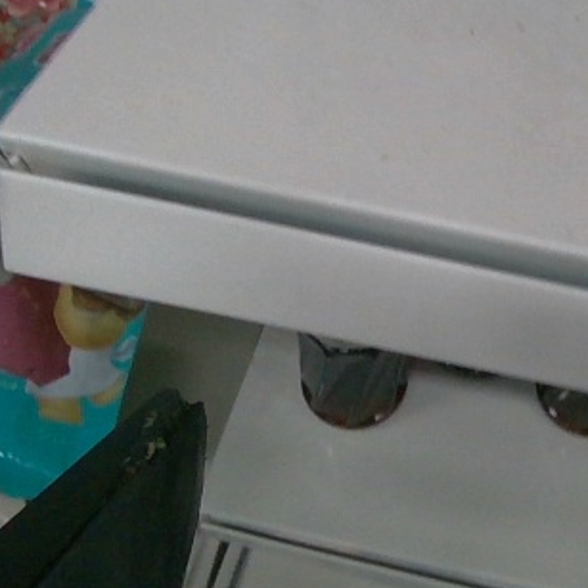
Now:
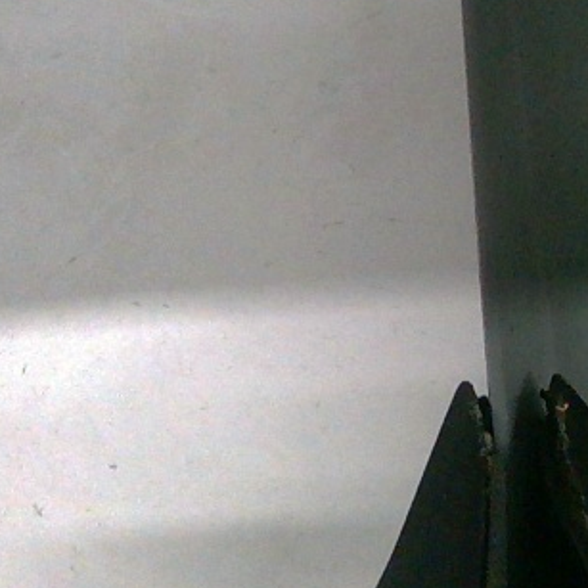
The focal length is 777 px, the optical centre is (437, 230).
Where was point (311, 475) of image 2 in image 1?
out of view
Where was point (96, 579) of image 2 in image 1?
[571, 72]
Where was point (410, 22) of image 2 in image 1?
out of view
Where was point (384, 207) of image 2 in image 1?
out of view
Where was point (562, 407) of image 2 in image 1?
on the gripper
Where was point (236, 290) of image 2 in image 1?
out of view
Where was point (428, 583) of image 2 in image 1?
on the gripper
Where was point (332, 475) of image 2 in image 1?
out of view
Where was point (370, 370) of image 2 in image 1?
out of view
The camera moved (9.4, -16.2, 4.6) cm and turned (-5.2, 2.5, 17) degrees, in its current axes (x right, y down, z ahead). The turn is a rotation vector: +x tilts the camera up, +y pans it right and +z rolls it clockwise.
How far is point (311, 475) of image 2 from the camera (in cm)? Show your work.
In image 1: out of view, so can't triangulate
Depth: about 19.6 cm
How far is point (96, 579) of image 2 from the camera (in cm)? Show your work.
In image 1: (571, 72)
Lens distortion: small
Without the rotation = (571, 72) rotated by (5.2, -2.5, -17) degrees = (476, -29)
Parallax in y = -29 - 579 = -608 px
Pixels from centre = -29 - 230 = -259 px
Depth = (focal length * move down - pixels from centre * move ahead) / parallax = (777 * (-16.2) - (-259) * 4.6) / (-608) = (-12587.4 - (-1191.4)) / (-608) = -11396 / (-608) = 18.7 cm
